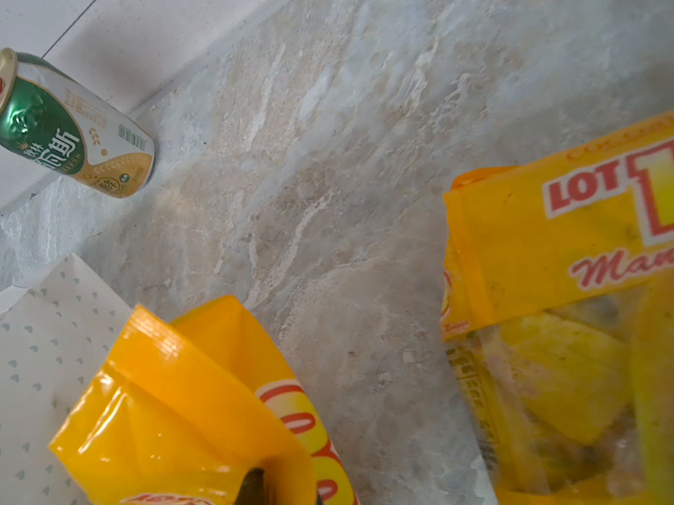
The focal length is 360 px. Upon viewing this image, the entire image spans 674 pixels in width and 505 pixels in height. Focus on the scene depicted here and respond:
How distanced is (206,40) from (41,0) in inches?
5.04

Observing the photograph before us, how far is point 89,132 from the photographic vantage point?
249 millimetres

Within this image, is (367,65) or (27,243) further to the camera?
(27,243)

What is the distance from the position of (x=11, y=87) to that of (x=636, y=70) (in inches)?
13.22

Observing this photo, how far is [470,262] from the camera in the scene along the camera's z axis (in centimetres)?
14.2

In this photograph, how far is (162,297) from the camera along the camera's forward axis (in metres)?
0.271

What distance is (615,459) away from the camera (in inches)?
4.27

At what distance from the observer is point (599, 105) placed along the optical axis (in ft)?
0.616

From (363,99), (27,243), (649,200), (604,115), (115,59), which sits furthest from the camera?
(27,243)

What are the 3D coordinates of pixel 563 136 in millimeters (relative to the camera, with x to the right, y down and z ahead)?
(101, -48, 190)

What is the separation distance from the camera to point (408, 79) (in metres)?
0.229

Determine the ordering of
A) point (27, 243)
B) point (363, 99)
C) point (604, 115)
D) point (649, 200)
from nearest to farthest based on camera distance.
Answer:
point (649, 200), point (604, 115), point (363, 99), point (27, 243)

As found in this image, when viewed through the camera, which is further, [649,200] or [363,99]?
[363,99]

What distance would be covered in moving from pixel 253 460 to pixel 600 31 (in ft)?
0.741

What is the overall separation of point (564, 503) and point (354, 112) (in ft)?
0.669

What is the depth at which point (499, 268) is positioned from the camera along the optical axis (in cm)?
13.4

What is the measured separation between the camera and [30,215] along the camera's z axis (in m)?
0.393

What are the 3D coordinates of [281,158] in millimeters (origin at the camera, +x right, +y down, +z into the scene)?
(-41, -60, 254)

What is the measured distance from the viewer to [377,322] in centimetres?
20.1

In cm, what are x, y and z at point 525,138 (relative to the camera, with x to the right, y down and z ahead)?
(8.7, -5.0, 19.6)

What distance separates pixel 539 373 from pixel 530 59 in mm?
152

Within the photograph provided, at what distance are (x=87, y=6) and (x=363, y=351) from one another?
330mm
